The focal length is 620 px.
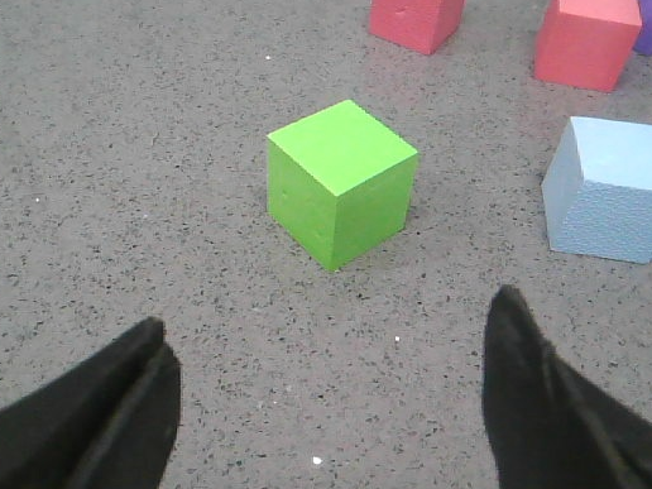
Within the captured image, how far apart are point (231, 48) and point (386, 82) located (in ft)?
0.42

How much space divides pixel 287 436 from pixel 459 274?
13.7 centimetres

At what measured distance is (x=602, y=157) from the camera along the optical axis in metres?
0.34

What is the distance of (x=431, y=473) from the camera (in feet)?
0.92

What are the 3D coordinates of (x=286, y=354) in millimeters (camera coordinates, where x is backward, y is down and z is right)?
(-317, 56, -20)

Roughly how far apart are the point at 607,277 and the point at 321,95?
23.9 centimetres

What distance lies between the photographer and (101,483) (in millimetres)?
83

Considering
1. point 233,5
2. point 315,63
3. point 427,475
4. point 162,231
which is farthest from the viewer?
point 233,5

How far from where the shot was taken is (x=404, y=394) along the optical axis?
12.01 inches

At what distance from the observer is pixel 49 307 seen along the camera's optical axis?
1.080ft

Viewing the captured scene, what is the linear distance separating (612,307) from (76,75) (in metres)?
0.40

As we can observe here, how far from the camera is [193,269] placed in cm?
35.0

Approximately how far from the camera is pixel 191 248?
0.36m

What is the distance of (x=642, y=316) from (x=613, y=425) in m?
0.30

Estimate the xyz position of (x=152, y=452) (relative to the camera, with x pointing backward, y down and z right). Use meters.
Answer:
(-0.099, 0.032, -0.027)

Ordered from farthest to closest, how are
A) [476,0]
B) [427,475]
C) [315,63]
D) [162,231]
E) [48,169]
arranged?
1. [476,0]
2. [315,63]
3. [48,169]
4. [162,231]
5. [427,475]

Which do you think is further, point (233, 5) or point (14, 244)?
point (233, 5)

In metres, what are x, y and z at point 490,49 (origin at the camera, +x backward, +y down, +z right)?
(-0.526, -0.167, 0.142)

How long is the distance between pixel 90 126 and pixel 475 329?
0.29 meters

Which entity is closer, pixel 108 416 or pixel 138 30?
pixel 108 416

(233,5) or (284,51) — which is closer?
(284,51)

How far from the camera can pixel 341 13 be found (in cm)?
55.2

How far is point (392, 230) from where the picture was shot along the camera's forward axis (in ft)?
1.21
